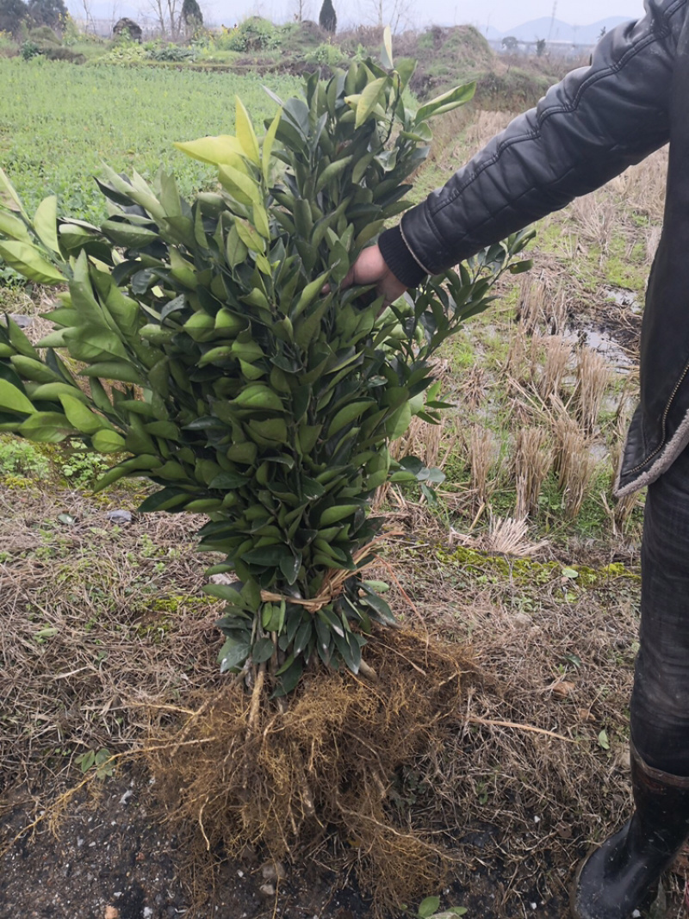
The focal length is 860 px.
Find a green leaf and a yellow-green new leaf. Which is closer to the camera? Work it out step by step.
Green leaf: at (114, 371), depth ~ 133.5 cm
Yellow-green new leaf: at (270, 147), depth ~ 120.6 cm
Compare the depths: 120.6 < 133.5
Closer to the camera: yellow-green new leaf
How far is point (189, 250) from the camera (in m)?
1.32
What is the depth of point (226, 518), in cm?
152.5
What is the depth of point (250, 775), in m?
1.59
